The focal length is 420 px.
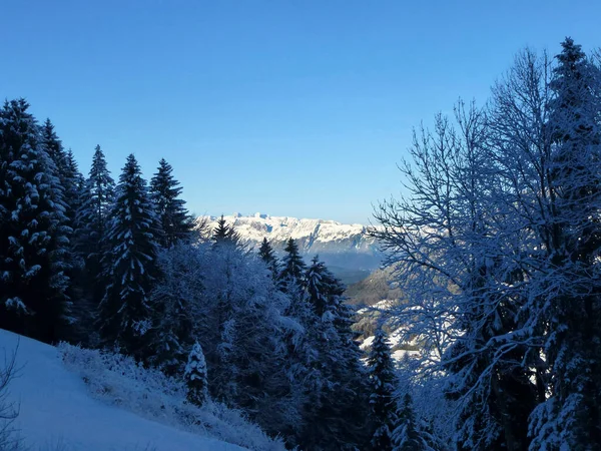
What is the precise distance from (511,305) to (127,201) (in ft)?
75.2

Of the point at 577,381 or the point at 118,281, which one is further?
the point at 118,281

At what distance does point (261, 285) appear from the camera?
27703mm

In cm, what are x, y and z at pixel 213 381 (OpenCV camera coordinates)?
(-502, 902, 2436)

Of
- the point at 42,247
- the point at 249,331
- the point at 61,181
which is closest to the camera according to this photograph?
the point at 42,247

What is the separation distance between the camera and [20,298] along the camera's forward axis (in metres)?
21.9

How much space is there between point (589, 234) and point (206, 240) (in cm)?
2752

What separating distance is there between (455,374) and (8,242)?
74.6ft

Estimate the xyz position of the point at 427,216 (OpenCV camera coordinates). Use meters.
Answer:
(3.68, -0.25, 12.21)

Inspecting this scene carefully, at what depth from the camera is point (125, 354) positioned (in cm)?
2477

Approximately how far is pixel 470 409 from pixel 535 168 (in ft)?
23.7

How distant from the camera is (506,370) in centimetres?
1127

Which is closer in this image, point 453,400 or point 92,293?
point 453,400

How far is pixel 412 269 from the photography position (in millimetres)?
12172

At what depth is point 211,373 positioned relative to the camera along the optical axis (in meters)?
25.0

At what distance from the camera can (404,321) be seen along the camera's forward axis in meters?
11.8

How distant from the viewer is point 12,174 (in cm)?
2278

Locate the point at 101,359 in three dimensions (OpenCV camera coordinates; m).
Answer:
(-7.31, 4.91, 15.46)

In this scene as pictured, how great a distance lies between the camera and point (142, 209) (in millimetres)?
27047

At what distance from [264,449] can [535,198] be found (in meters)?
11.2

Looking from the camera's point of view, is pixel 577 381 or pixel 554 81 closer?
pixel 577 381

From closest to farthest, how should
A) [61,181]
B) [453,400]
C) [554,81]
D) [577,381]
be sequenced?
1. [577,381]
2. [554,81]
3. [453,400]
4. [61,181]

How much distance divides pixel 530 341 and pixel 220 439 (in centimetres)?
875
